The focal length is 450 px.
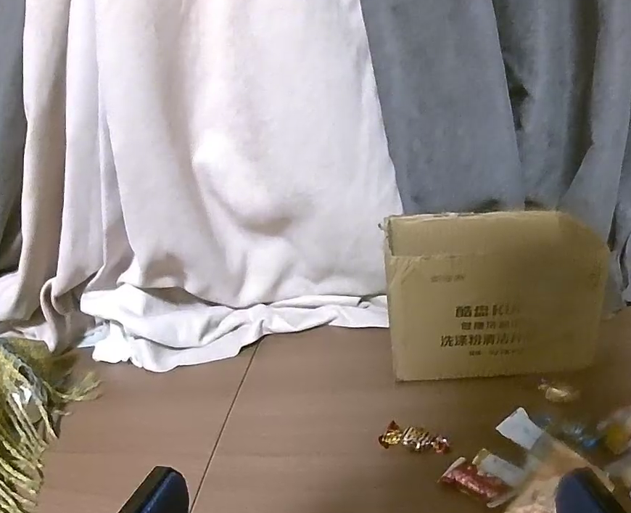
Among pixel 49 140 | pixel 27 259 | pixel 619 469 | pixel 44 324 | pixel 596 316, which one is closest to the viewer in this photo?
pixel 619 469

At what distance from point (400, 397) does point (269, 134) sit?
332 mm

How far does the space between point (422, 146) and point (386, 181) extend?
0.229 ft

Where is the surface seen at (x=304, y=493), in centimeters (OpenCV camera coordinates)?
(-1.3, 19.5, 33.4)

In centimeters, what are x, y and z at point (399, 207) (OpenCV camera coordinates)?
(10.7, -6.4, 56.9)

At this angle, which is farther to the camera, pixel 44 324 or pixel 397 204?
pixel 44 324

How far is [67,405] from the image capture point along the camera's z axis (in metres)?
0.51

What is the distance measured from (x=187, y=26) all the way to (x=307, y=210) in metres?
0.29

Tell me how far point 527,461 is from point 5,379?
602mm

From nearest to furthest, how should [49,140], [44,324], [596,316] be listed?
[596,316], [49,140], [44,324]

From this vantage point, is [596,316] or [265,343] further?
[265,343]

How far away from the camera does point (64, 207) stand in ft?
1.72

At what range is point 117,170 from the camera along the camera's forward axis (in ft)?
1.58

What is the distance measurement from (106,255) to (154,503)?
554mm

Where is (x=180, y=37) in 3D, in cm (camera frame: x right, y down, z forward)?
(-17.2, -27.7, 49.1)

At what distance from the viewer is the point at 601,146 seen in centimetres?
44.0

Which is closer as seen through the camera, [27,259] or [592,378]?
[592,378]

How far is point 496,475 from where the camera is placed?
0.31 meters

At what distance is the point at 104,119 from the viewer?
478 millimetres

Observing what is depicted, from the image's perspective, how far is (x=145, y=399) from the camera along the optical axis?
510mm

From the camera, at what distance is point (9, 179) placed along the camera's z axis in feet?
1.78

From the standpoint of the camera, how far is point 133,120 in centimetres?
46.5

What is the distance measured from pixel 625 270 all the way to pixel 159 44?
0.64 m
